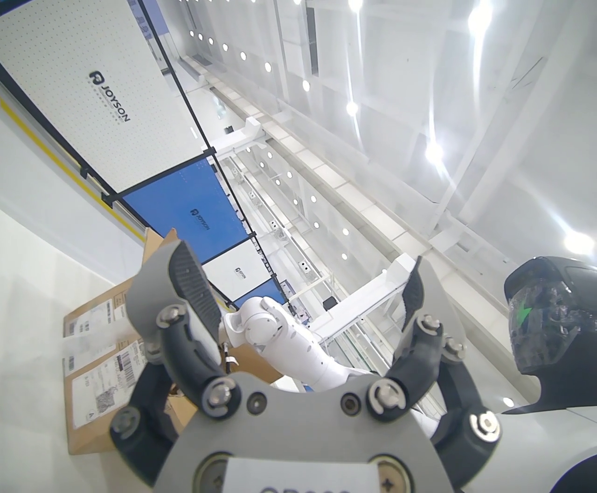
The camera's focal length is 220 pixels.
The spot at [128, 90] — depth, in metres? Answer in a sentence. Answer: The z-distance from the camera to the spot at [128, 90] is 1.69 metres.
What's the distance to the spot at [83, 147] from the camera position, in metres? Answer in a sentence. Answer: Along the camera's viewing axis, the spot at [83, 147] is 1.78 metres out.
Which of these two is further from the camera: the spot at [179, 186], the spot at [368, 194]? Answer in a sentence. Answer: Of the spot at [179, 186] and the spot at [368, 194], the camera is farther from the spot at [368, 194].
